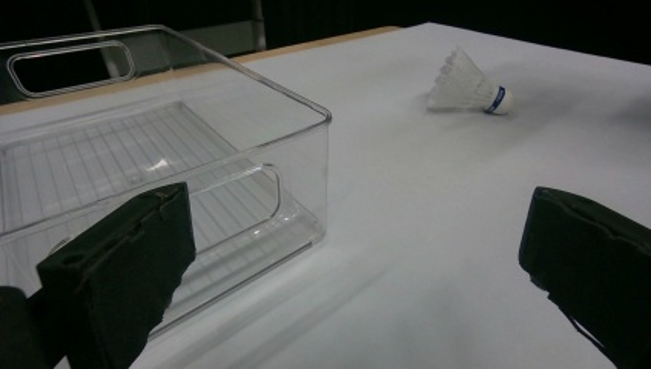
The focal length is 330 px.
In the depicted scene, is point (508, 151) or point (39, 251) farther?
point (508, 151)

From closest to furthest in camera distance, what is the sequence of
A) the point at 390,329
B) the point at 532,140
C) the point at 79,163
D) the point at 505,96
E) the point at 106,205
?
the point at 106,205 < the point at 390,329 < the point at 79,163 < the point at 532,140 < the point at 505,96

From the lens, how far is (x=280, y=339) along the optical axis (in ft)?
0.497

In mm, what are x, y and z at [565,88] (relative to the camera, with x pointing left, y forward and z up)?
(-292, 403, 117)

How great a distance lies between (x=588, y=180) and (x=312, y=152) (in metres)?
0.229

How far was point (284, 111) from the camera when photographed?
0.610ft

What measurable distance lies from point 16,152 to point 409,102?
364 millimetres

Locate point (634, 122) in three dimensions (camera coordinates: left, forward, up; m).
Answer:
(-0.310, 0.332, 0.063)

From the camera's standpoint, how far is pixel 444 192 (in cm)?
23.8

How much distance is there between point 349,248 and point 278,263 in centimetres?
4.2

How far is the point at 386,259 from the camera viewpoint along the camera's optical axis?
18.9 cm

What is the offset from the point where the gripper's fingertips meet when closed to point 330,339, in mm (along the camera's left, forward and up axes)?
(7, 38, -63)

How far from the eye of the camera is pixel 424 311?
0.538ft

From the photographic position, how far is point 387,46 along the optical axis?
53.6 centimetres

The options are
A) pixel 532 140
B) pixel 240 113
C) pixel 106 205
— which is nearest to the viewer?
pixel 106 205

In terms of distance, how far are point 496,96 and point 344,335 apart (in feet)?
0.925

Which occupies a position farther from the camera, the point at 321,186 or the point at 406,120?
the point at 406,120

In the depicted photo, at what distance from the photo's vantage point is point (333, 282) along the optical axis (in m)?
0.176

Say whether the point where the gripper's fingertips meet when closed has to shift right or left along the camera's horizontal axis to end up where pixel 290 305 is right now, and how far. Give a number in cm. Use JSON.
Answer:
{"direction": "left", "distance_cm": 2.7}

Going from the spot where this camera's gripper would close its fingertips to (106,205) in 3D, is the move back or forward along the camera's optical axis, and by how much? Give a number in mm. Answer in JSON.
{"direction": "back", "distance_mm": 20}

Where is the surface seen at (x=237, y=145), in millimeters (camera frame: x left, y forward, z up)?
(72, 272, 32)

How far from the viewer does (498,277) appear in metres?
0.181

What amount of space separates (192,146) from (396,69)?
292 millimetres

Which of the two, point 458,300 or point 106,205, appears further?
point 458,300

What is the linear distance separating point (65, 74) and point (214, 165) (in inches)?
66.04

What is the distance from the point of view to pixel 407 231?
8.16 inches

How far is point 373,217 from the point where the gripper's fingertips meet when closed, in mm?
106
